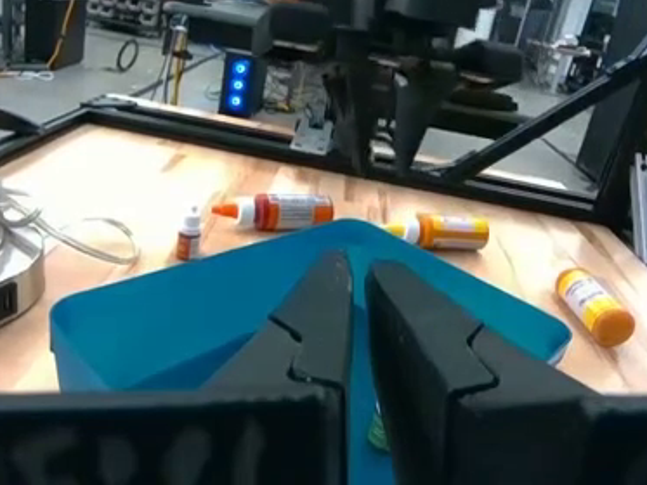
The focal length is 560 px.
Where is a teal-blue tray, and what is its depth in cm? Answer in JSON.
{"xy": [148, 331], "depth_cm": 33.3}
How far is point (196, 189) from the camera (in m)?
0.70
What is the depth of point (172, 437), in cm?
3.6
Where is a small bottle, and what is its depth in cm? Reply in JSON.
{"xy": [607, 319], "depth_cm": 50.9}
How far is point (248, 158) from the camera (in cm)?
83.7
